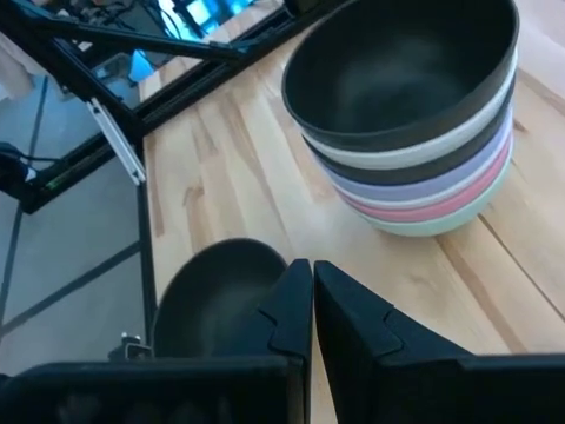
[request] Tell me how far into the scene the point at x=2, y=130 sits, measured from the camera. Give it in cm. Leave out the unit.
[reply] 330
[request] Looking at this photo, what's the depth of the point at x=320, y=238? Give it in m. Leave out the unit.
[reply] 0.42
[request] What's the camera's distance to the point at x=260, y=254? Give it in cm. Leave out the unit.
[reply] 36
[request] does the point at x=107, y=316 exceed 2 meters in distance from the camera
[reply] no
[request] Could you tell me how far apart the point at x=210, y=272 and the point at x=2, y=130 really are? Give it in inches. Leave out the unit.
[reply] 151
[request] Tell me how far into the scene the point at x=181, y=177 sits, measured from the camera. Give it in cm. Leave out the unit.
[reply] 58
